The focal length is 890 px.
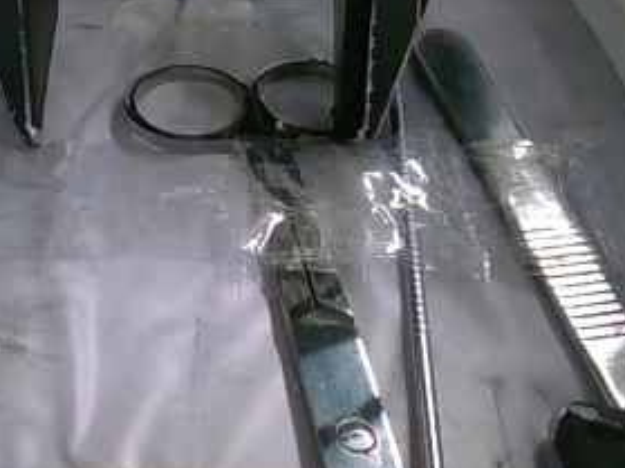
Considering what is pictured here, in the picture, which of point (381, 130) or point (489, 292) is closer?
point (489, 292)

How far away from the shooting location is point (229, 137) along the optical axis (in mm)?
150

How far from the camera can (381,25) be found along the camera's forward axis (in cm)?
14.1

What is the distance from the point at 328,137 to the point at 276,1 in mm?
51

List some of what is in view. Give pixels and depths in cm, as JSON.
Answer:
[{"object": "thin probe", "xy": [420, 377], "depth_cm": 11.5}, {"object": "flat ridged handle", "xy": [558, 265], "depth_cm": 13.3}]

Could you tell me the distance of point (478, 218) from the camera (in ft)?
0.46

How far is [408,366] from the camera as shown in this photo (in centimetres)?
11.6

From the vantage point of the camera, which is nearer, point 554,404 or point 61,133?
point 554,404

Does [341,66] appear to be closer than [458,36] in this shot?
Yes

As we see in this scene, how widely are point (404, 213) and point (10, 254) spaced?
0.06 meters

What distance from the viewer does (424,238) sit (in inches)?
5.33

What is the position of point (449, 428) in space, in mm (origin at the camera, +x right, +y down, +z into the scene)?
(17, 24, 109)

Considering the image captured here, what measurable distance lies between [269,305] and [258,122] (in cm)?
4.5

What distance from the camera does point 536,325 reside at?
0.12 metres

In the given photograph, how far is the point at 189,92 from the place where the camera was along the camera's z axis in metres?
0.16

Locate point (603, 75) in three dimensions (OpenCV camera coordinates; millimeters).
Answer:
(53, -29, 177)

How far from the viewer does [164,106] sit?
6.17 inches

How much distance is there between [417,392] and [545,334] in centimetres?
2.2
